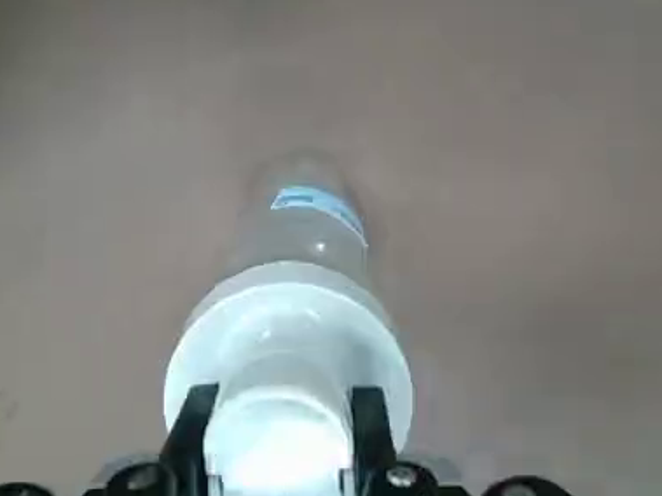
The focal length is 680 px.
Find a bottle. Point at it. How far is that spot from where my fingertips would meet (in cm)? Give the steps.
Where the fingertips would meet: at (291, 414), depth ≈ 15.6 cm
Bottle: at (294, 330), depth ≈ 16.0 cm
Ahead = object depth − fingertip depth = 16.0 − 15.6 = 0.4 cm
Right of the fingertips ≈ 0.0 cm
Down from the fingertips ≈ -1.8 cm
Distance = √(ahead² + right² + down²) = √(0.4² + 0.0² + (-1.8)²) = 1.8 cm
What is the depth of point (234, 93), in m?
0.382
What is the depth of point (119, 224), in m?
0.387
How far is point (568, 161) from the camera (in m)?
0.400
